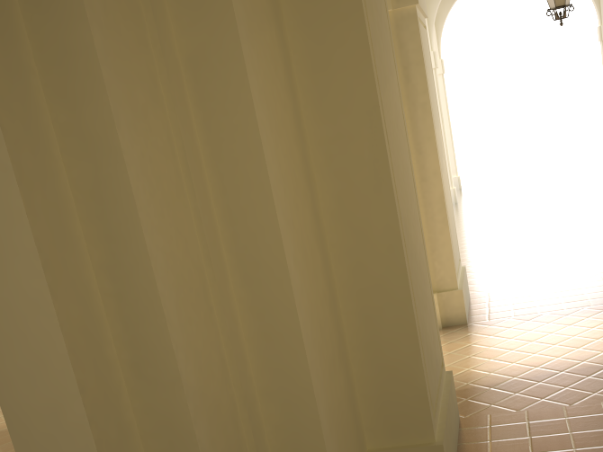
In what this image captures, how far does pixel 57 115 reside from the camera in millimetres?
3218

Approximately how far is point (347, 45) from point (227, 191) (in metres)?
1.30

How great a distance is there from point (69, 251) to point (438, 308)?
660 cm

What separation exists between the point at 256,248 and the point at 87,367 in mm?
1129

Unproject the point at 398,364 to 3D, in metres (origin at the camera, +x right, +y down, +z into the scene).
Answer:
(0.61, 0.86, 4.88)

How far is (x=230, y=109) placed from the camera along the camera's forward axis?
152 inches

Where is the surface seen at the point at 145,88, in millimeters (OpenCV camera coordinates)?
(-652, -565, 3515)

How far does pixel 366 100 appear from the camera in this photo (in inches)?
185

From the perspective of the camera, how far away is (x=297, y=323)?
393cm

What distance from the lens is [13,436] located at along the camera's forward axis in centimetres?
308

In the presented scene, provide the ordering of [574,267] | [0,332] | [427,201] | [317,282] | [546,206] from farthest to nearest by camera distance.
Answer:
[546,206]
[574,267]
[427,201]
[317,282]
[0,332]

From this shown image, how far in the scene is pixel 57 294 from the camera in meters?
2.99

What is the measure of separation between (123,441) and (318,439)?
1154 millimetres

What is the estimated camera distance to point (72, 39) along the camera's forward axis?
124 inches

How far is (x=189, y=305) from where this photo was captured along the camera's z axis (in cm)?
351

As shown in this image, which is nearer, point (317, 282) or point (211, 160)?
point (211, 160)

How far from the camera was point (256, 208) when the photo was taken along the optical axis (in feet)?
12.8

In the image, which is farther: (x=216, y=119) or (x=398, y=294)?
(x=398, y=294)

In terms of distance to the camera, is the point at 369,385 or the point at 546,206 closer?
the point at 369,385

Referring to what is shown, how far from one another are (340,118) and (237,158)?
1.06 metres

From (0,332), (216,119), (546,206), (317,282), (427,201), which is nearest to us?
(0,332)

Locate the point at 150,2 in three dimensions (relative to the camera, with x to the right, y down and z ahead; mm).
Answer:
(-642, -944, 3656)

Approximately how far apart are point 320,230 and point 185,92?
4.14 feet
